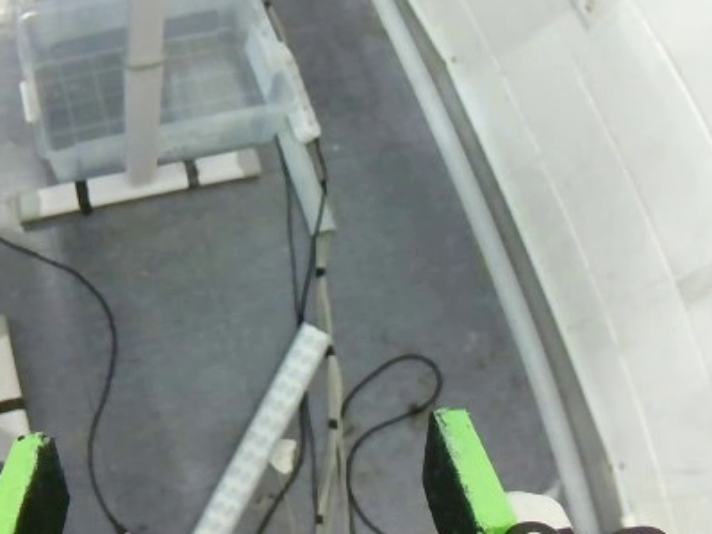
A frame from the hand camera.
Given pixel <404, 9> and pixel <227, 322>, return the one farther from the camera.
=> pixel <404, 9>
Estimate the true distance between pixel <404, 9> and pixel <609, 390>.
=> approximately 1.05m
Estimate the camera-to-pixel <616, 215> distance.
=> approximately 1.16m
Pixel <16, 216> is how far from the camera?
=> approximately 1.17m
